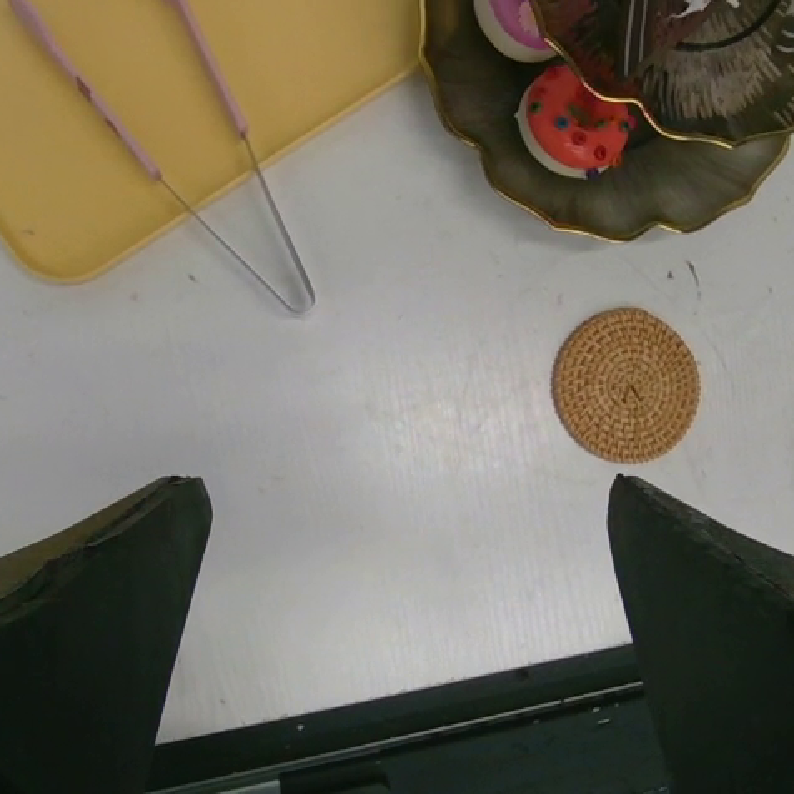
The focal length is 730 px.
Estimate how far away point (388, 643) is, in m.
0.447
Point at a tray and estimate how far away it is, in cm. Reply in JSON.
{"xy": [315, 52], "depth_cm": 43.8}
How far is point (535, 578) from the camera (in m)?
0.460
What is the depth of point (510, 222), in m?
0.457
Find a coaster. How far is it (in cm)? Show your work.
Location: (623, 368)
Edges: (572, 332), (679, 440)
Span in pixels = sqrt((679 - 572)**2 + (440 - 332)**2) = 152 px
True span ~ 10.0 cm
Depth = focal length * true span / span in pixels = 730 * 10.0 / 152 = 48.0 cm
